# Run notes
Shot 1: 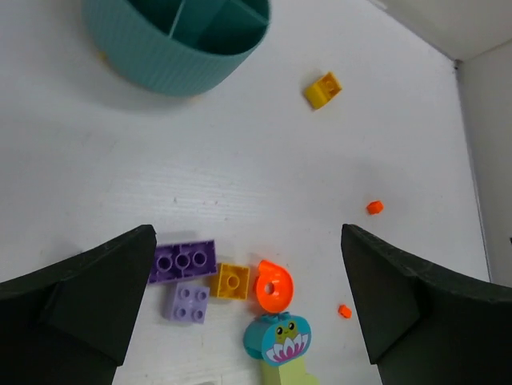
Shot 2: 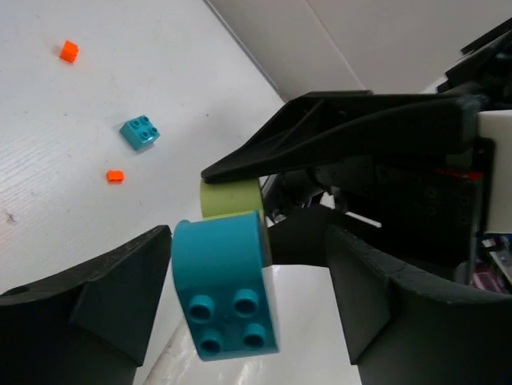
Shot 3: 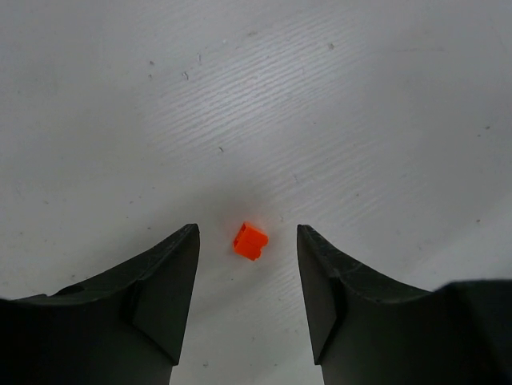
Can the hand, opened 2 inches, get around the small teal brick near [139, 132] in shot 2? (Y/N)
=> Y.
